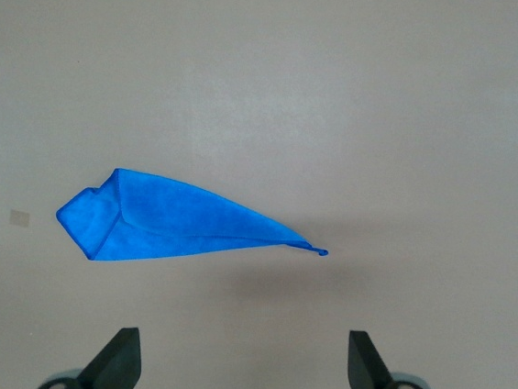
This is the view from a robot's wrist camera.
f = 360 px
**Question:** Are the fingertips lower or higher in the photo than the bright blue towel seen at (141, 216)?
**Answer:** lower

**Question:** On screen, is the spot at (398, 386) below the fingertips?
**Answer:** yes

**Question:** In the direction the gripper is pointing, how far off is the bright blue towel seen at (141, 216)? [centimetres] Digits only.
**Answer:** 39

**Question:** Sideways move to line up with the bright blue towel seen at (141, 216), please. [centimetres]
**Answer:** left: 18

